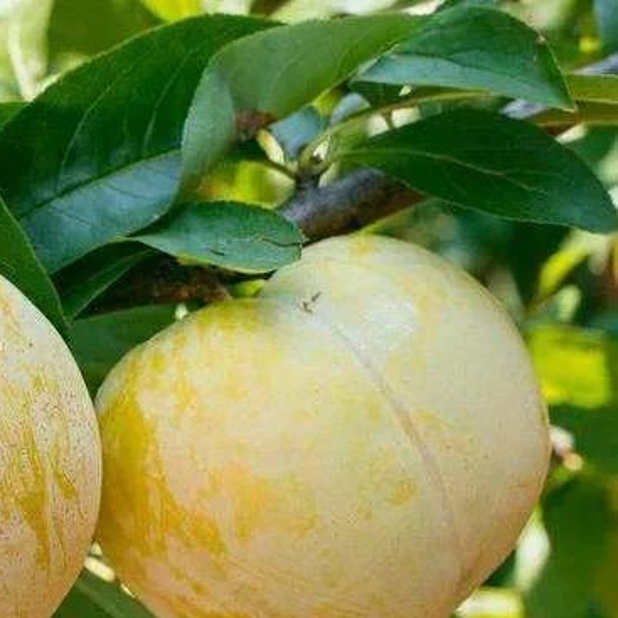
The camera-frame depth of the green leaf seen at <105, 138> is 27.6 cm.
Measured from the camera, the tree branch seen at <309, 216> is 28.6 cm away.
